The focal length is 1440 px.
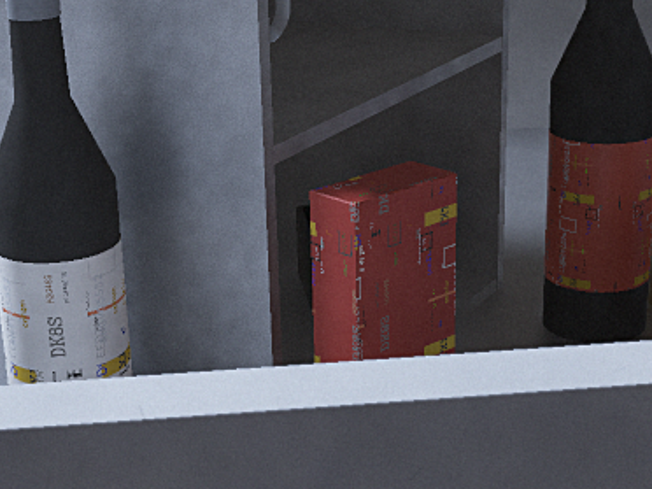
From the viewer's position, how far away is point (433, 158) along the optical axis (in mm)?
1153

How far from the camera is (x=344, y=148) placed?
46.93 inches

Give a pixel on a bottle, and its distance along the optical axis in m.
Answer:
(602, 155), 1.010 m

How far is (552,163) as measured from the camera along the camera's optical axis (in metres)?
1.040

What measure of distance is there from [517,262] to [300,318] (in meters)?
0.228

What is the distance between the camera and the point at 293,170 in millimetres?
1224

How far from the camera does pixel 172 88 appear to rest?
835 mm

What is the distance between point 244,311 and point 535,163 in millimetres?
692

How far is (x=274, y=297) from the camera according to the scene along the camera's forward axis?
85.2 cm

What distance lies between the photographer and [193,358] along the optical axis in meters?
0.892

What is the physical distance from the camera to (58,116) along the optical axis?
31.73 inches

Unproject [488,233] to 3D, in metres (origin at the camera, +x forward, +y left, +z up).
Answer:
(1.150, -0.128, 0.008)

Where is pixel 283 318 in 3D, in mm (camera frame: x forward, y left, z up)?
(1089, 33, -56)
